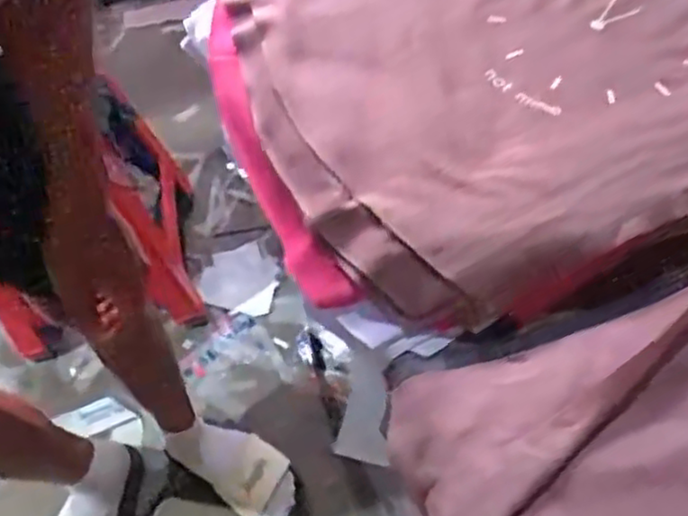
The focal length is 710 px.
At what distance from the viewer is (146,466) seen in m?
1.200

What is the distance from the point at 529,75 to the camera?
1.711 ft

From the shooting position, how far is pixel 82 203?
25.69 inches

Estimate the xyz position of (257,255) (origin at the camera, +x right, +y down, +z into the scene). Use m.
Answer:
(-0.168, -0.004, 1.375)

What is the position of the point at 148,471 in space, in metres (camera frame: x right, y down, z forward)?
(-0.332, 0.363, 1.199)

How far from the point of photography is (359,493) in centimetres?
114.3

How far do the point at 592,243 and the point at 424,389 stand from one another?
150mm

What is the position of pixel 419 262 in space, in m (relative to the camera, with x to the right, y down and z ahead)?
(0.048, 0.003, 0.452)

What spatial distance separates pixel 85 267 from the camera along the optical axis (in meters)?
0.651

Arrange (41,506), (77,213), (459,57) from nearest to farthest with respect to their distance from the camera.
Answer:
(459,57)
(77,213)
(41,506)

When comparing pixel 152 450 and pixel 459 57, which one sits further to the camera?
pixel 152 450

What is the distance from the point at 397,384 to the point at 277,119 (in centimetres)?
20.8

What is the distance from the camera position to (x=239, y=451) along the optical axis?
1.115 m

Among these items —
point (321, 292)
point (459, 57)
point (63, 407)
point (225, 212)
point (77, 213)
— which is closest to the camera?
point (321, 292)

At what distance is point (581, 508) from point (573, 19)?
36.1 centimetres

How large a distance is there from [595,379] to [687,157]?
0.213m

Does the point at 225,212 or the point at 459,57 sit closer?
the point at 459,57

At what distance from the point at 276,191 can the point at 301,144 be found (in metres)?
0.039

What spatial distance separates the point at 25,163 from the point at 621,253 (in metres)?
0.509

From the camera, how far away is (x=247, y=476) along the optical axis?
111.0cm

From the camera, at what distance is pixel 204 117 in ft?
5.433

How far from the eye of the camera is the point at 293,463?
1161 millimetres

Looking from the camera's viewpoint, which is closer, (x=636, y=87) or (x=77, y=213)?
(x=636, y=87)
